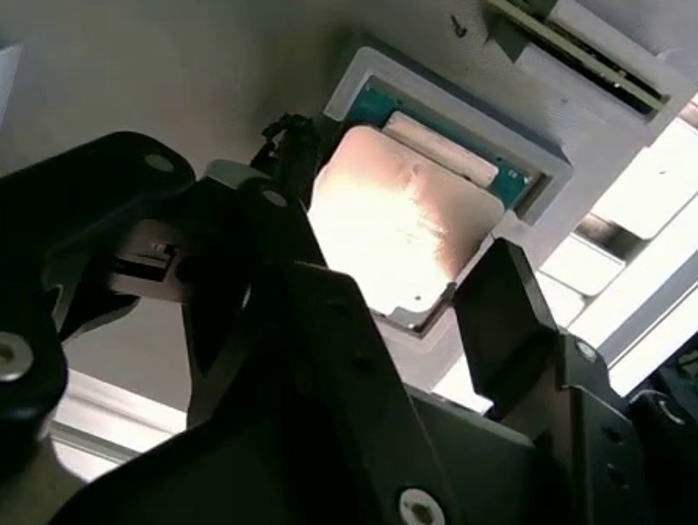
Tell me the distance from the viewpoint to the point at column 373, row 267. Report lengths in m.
The depth is 0.155 m.
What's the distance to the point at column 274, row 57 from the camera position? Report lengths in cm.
The depth is 14.2 cm.
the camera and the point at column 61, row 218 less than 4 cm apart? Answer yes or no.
no
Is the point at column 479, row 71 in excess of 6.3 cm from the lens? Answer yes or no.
yes
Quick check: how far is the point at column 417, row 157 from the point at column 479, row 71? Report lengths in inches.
Somewhere around 1.0 in.
